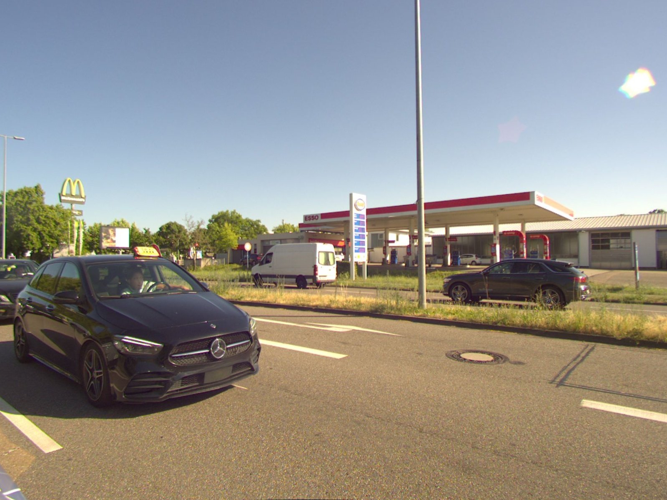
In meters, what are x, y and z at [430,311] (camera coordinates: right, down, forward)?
(2.17, 1.35, 9.50)

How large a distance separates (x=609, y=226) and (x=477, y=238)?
14.5 meters

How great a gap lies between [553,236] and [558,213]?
16092 mm

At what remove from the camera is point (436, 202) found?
119 ft

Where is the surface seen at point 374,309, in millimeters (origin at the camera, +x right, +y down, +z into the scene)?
(971, 1414, 10172)

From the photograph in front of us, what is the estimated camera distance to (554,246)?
52203 millimetres

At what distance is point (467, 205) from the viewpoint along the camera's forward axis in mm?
34719

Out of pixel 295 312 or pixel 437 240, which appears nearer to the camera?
pixel 295 312

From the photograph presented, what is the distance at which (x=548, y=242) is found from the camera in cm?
4228

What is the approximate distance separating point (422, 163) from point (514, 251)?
29.1 meters

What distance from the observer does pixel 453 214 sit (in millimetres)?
38237

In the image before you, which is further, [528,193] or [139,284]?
[528,193]

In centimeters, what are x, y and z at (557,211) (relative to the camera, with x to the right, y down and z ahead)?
(1964, -325, 3782)

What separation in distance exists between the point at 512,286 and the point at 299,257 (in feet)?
41.0

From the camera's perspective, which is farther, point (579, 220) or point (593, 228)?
point (579, 220)

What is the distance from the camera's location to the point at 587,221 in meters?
55.6

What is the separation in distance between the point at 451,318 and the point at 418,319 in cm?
68

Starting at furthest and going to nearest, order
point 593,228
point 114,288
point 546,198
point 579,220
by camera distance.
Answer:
point 579,220, point 593,228, point 546,198, point 114,288

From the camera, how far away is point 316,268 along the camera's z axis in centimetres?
2305

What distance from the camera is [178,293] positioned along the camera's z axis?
16.4 feet

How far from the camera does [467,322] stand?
8.63 m

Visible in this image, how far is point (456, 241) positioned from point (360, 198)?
19.9 m

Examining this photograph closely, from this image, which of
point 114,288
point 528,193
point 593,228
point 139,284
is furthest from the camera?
point 593,228
